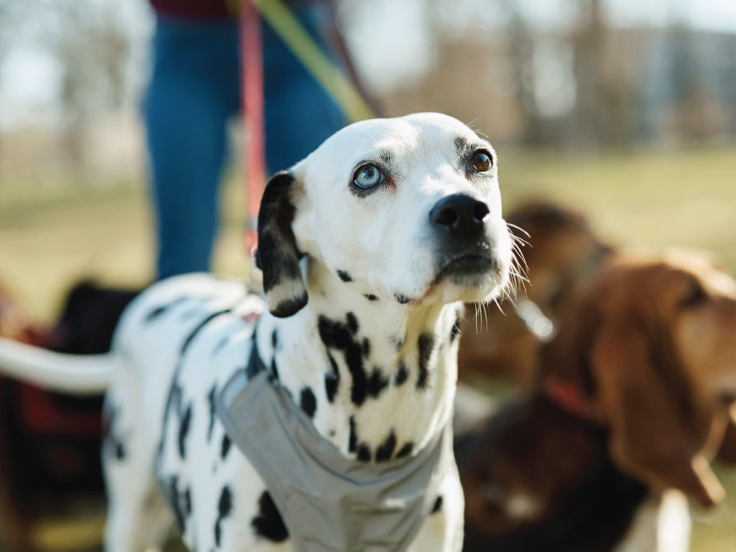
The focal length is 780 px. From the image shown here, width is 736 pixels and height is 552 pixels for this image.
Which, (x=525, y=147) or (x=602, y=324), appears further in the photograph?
(x=525, y=147)

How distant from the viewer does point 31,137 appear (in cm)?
2860

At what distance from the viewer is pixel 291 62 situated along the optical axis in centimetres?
340

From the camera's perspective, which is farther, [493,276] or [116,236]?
[116,236]

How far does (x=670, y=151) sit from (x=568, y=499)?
22243 mm

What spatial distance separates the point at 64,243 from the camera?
15989 mm

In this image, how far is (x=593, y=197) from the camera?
1573 centimetres

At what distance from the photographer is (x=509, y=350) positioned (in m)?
5.25

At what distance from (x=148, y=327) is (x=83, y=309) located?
4.94ft

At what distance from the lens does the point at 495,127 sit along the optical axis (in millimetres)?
32521

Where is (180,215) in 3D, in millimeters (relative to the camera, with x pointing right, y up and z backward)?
(-827, 266, -3456)

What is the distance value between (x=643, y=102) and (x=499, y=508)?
115 feet

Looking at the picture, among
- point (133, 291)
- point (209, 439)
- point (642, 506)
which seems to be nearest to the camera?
point (209, 439)

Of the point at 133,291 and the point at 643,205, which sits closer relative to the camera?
the point at 133,291

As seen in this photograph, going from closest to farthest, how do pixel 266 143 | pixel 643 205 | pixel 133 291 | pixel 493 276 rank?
pixel 493 276, pixel 266 143, pixel 133 291, pixel 643 205

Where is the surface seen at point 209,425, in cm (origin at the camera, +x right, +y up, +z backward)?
(-44, -41, -216)

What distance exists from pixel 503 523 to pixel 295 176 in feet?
5.32

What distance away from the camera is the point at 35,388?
154 inches

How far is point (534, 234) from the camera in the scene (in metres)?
4.95

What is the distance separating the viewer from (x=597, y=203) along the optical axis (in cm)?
1513

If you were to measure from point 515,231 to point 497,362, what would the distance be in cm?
108

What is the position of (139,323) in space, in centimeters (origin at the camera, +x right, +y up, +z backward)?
(-85, -18, -293)

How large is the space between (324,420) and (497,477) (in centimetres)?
121
